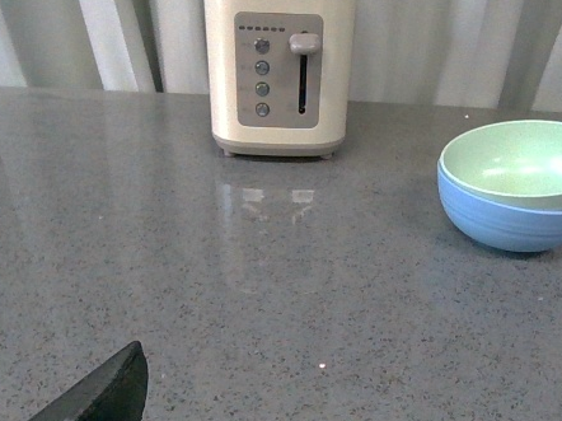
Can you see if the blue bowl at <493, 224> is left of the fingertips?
no
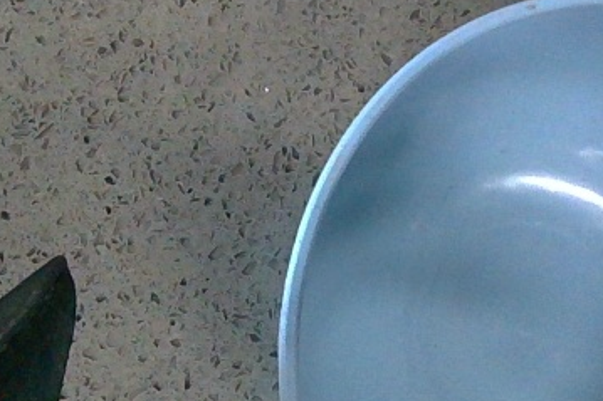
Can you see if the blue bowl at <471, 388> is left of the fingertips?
no
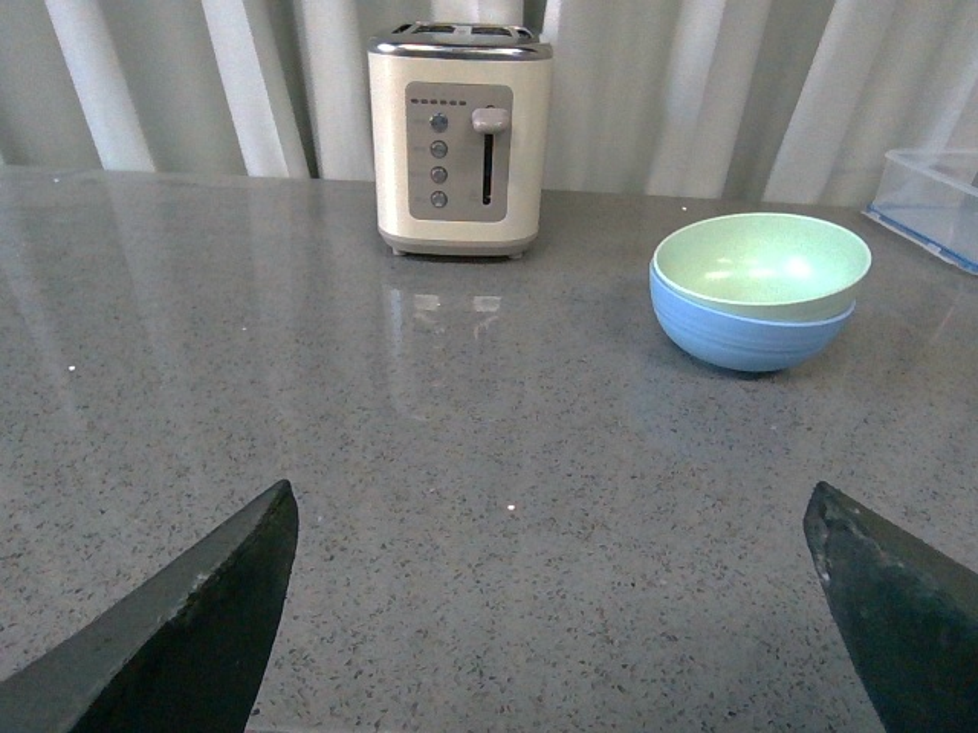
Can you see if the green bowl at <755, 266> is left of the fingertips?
no
